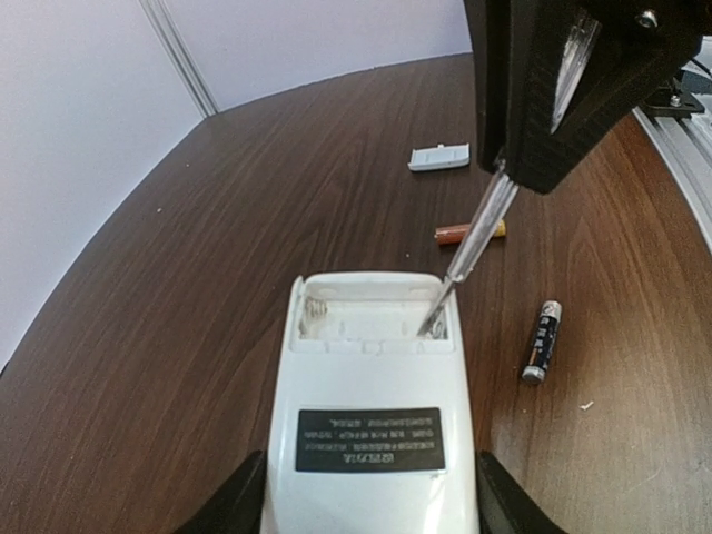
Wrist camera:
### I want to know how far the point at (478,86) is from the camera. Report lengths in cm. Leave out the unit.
9.9

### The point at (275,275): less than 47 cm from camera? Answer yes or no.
yes

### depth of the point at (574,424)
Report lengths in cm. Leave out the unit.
13.5

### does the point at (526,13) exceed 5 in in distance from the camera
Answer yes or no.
no

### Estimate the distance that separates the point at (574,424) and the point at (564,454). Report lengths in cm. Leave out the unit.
1.4

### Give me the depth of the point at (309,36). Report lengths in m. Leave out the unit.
0.559

